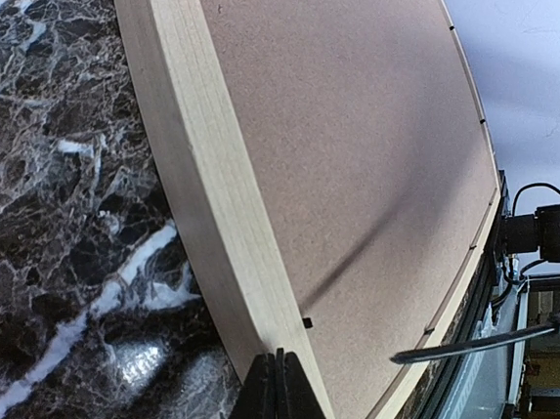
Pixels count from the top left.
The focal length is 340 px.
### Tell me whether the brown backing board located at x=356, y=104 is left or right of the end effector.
right

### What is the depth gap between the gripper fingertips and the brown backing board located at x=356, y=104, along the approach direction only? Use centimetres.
10.6

